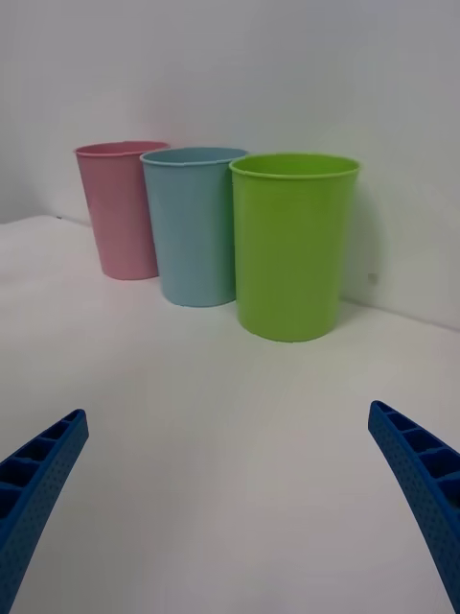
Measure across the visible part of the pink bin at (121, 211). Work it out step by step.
Physical span ≈ 26.4 cm
Opposite edges: (122, 142), (122, 279)
Span in the image = 279 − 142 = 137 px
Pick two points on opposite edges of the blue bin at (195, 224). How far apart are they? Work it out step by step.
Physical span ≈ 26.5 cm
Opposite edges: (188, 306), (193, 148)
Span in the image = √((193 − 188)² + (306 − 148)²) = 158 px
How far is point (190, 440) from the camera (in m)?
0.378
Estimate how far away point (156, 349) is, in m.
0.512
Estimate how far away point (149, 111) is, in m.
0.694
